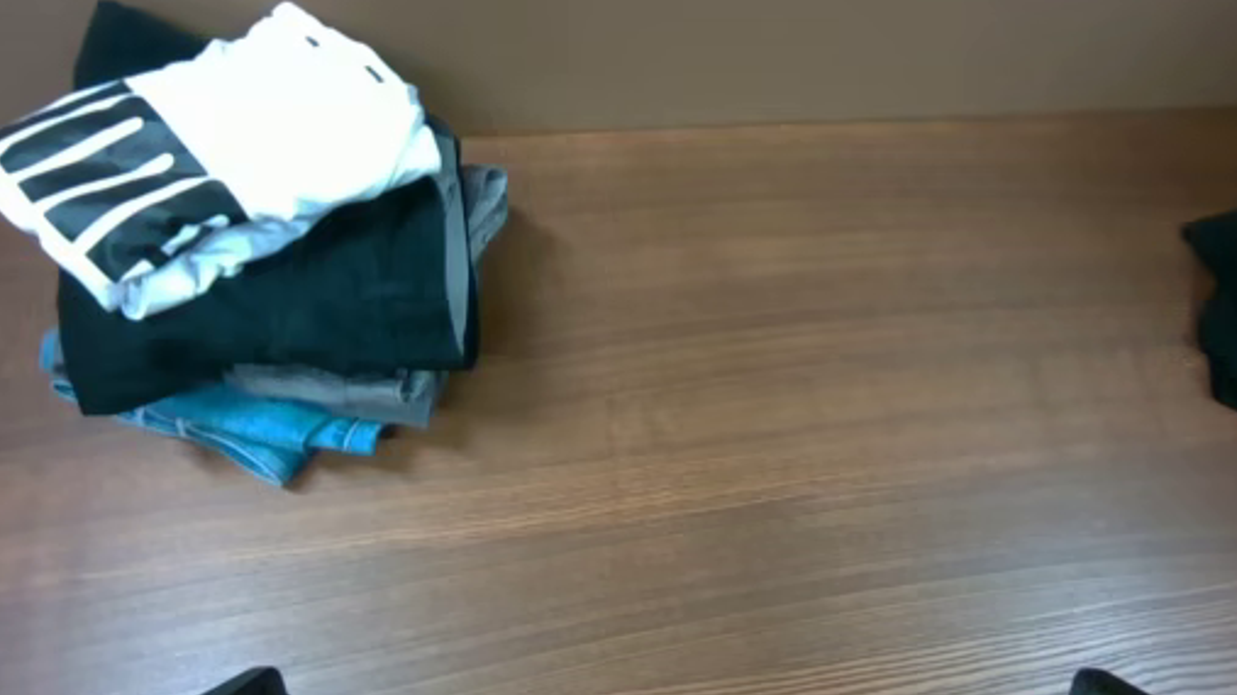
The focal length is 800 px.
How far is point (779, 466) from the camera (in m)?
0.61
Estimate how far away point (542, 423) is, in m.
0.60
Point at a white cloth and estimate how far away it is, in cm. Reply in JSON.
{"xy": [181, 167], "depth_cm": 45.1}
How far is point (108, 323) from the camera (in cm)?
46.4
